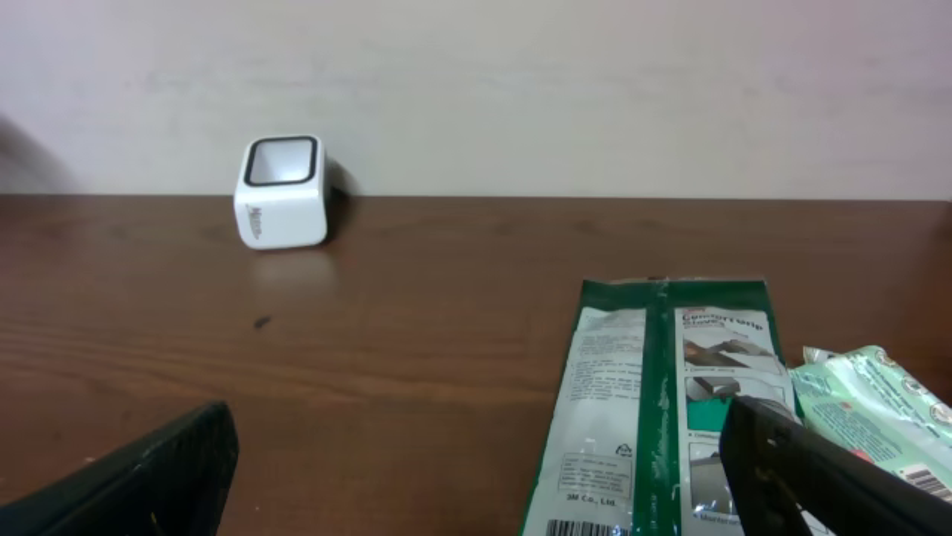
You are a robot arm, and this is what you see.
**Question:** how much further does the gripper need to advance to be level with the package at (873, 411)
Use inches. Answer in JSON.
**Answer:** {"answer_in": 5.8}

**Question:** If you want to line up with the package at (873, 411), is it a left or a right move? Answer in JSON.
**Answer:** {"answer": "right"}

